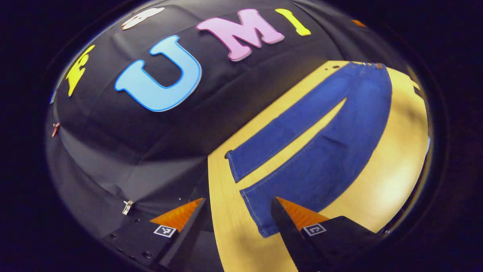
The distance from the camera to the spot at (146, 166) is 0.502m.
In this photo, of the spot at (150, 59) and the spot at (276, 107), the more distant one is the spot at (276, 107).
The nearer to the camera, of the spot at (212, 69) and the spot at (261, 88), is the spot at (212, 69).
The camera depth at the spot at (192, 73) is 0.466m.
The camera sees the spot at (188, 219) at a depth of 0.083m.
